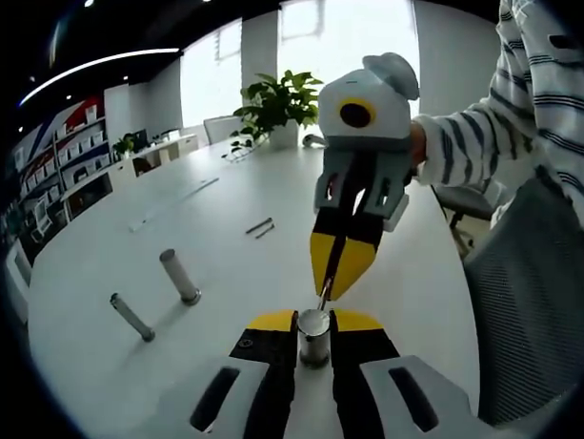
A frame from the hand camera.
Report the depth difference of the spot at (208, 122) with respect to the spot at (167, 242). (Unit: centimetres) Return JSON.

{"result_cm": 113.5}

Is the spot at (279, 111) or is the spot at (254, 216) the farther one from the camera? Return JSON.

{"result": "spot at (279, 111)"}

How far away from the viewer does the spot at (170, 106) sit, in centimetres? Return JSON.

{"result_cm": 334.0}

